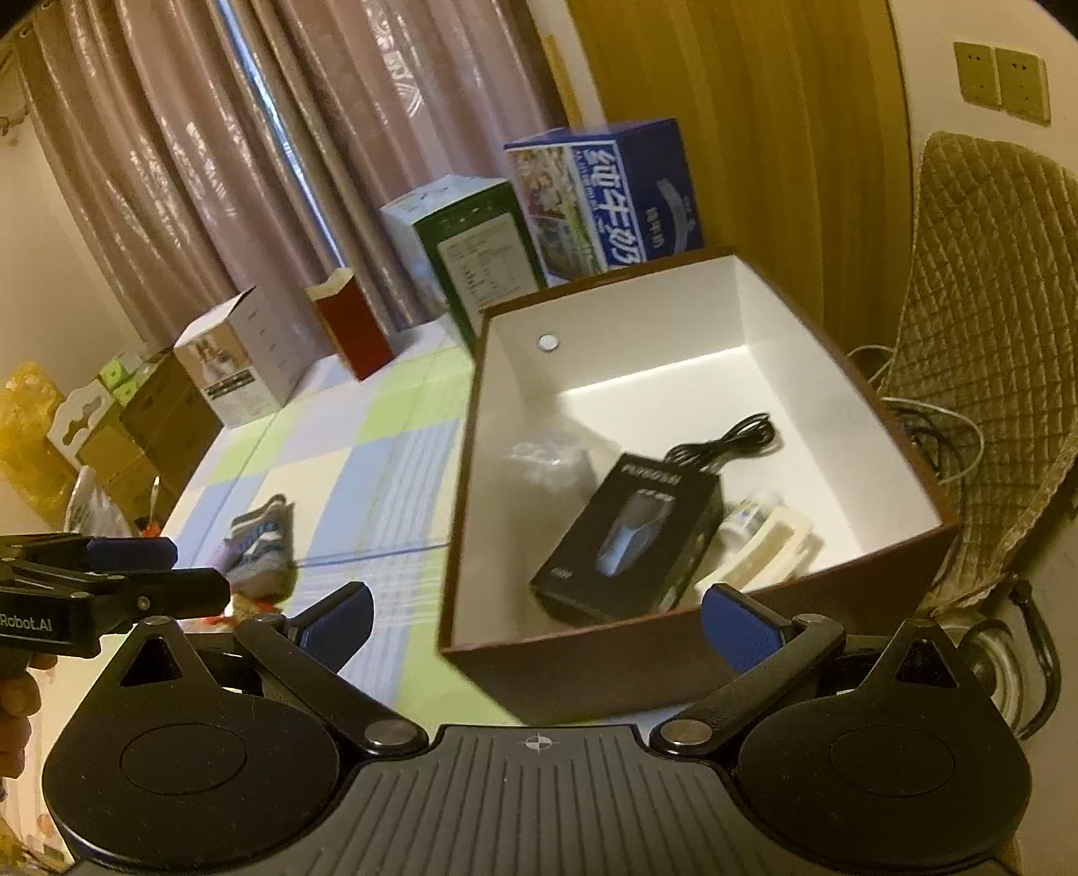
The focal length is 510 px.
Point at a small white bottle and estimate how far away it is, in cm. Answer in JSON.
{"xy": [750, 512], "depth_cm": 31.6}
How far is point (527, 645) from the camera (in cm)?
20.5
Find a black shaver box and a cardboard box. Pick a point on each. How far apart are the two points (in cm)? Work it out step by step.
Black shaver box: at (630, 554), depth ≈ 30.3 cm
Cardboard box: at (241, 357), depth ≈ 66.5 cm
Gap in the image plane ≈ 55.4 cm
Depth gap = 66.5 - 30.3 = 36.2 cm
Distance = sqrt(gap in the image plane^2 + depth gap^2) = sqrt(55.4^2 + 36.2^2) = 66.2 cm
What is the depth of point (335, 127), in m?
1.156
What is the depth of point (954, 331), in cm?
51.7
